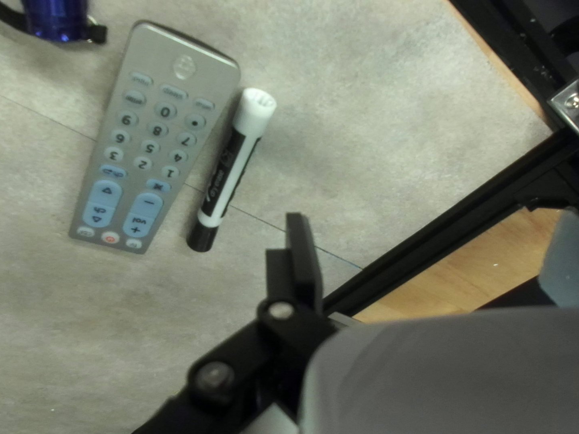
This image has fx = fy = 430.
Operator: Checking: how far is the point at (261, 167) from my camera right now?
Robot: Around 266 mm
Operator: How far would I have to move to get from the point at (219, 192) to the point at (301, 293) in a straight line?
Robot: Around 155 mm
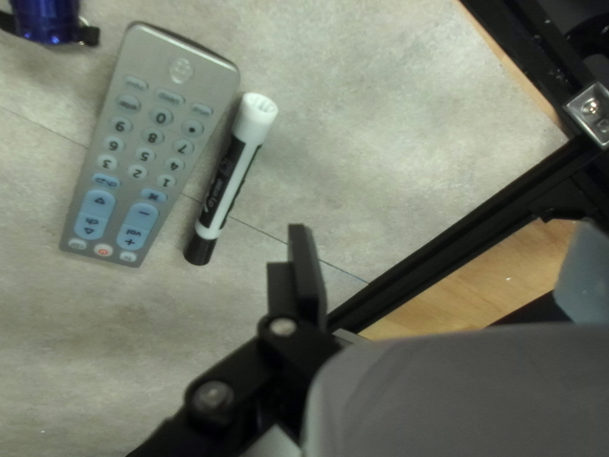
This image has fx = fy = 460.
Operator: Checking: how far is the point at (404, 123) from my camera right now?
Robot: Around 253 mm
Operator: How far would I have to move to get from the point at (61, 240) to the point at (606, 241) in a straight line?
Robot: Around 256 mm
